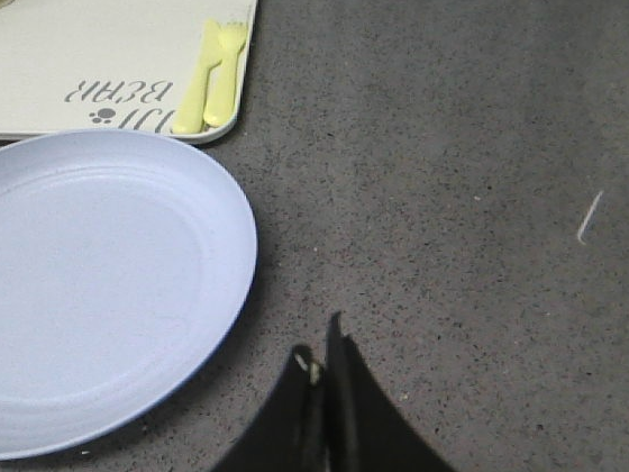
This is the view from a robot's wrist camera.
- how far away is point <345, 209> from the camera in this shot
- Somewhere near 381 mm.
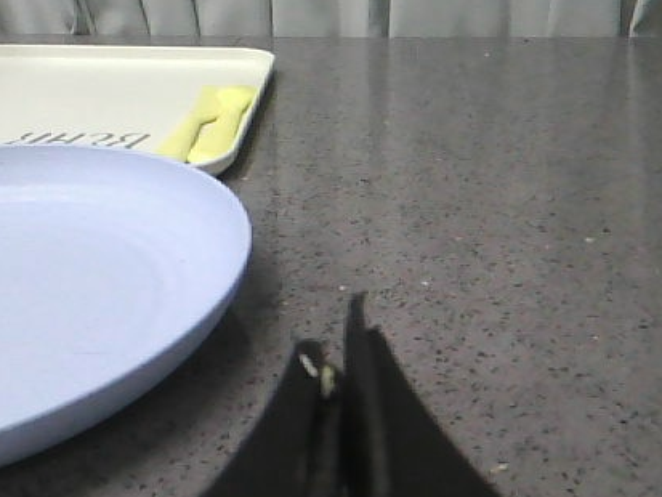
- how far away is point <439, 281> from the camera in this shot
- Somewhere near 332 mm.
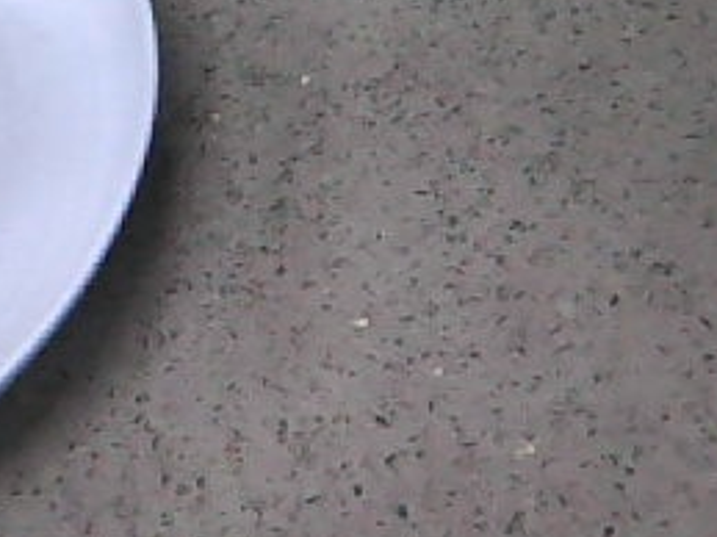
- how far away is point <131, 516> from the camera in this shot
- Somewhere near 288 mm.
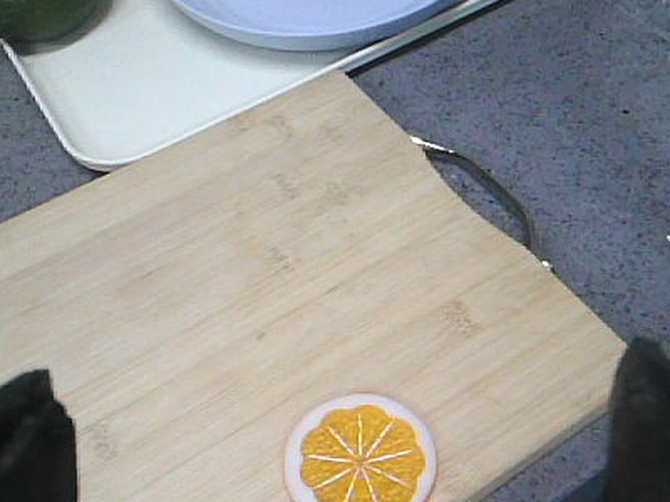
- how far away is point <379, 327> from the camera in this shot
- Somewhere near 355 mm.
